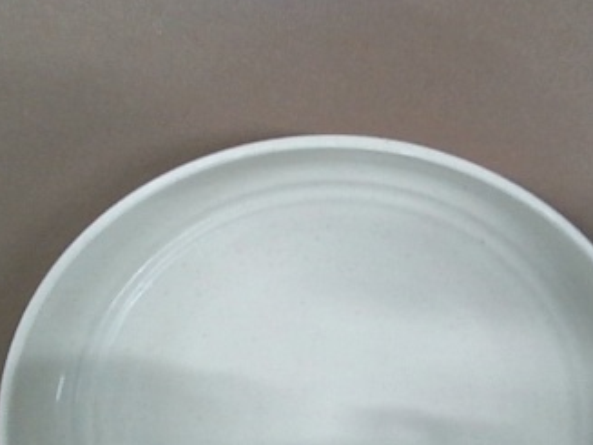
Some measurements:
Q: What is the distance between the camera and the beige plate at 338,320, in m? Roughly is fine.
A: Approx. 0.21 m.
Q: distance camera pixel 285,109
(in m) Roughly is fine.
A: Approx. 0.21 m.
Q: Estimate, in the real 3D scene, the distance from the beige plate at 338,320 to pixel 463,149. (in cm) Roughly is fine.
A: Approx. 6 cm.
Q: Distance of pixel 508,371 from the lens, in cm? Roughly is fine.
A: Approx. 21 cm.
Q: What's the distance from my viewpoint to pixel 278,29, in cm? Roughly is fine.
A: Approx. 20 cm.
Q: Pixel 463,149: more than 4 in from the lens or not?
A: Yes.
